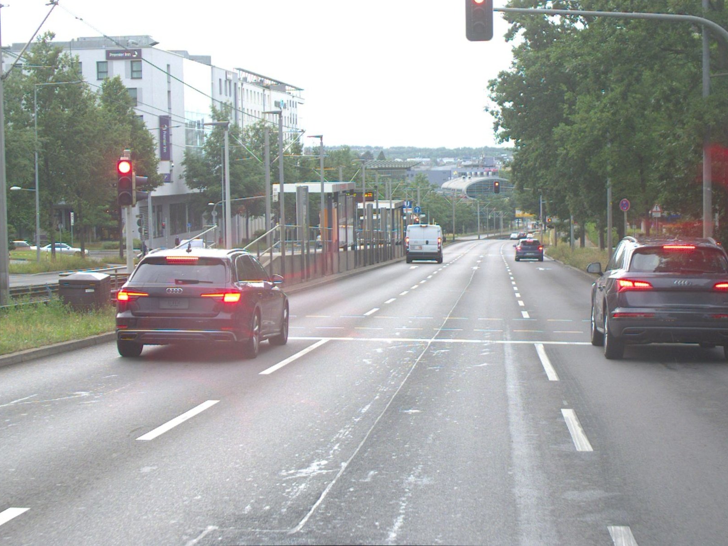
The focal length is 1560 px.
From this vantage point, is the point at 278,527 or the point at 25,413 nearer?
the point at 278,527

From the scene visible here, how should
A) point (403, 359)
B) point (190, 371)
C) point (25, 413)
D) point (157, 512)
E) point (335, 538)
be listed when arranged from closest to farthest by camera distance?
1. point (335, 538)
2. point (157, 512)
3. point (25, 413)
4. point (190, 371)
5. point (403, 359)

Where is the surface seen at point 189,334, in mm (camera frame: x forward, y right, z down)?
(19213, -2154, 756)

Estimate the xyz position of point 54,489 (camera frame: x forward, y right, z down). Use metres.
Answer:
(9.44, -1.88, 1.30)

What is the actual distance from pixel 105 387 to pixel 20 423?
330 centimetres

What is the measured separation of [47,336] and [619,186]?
49.1 meters

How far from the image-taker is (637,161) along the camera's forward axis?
67.6 meters

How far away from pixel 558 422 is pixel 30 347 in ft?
28.4

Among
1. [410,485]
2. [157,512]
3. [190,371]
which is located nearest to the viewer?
[157,512]

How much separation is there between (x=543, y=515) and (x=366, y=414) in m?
5.06

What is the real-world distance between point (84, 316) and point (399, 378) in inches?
362

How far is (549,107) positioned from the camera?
211 ft

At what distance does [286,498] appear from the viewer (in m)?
9.27

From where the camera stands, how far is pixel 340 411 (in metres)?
14.2

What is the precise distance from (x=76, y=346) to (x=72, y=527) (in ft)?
41.8

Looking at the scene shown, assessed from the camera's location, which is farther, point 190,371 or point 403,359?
point 403,359

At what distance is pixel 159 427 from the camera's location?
12827mm

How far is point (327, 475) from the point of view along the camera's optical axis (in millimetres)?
10176

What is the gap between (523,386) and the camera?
16992 mm

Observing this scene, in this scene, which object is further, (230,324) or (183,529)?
(230,324)

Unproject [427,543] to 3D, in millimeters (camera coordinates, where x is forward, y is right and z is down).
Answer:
(7941, 321, 1369)

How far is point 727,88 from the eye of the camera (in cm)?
3430

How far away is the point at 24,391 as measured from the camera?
50.9ft
